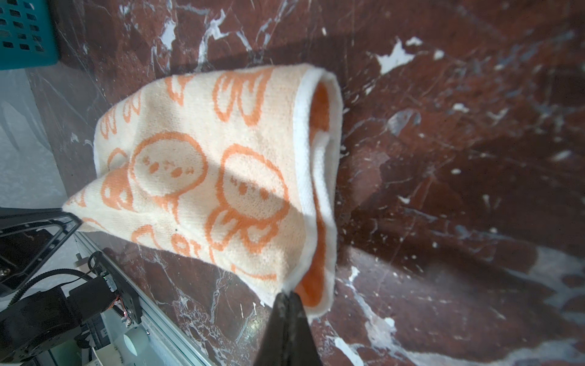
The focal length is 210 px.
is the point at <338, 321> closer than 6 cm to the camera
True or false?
false
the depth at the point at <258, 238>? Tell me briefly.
Maybe 10.6 cm.
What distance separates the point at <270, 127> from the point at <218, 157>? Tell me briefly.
Close to 4.6 cm.
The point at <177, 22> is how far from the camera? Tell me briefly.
It's roughly 14.2 cm from the lens.
